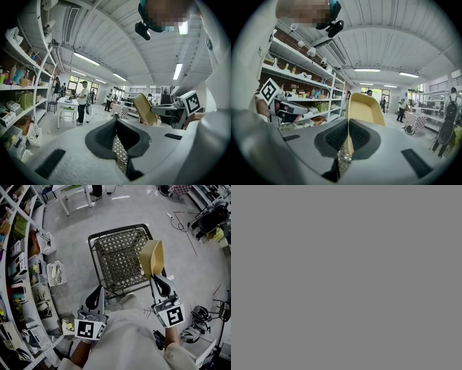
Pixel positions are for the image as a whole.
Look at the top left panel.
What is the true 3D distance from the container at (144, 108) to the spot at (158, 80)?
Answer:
around 4.27 meters
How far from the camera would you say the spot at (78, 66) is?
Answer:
around 3.37 meters
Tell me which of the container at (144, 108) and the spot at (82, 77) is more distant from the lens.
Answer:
the spot at (82, 77)
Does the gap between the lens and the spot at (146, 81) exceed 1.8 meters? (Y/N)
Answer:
Y
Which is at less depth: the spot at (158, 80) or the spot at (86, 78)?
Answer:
the spot at (158, 80)
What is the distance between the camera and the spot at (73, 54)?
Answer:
around 2.17 meters
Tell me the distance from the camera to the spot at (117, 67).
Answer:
around 2.96 meters
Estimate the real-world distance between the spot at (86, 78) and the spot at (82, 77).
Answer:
around 0.49 meters
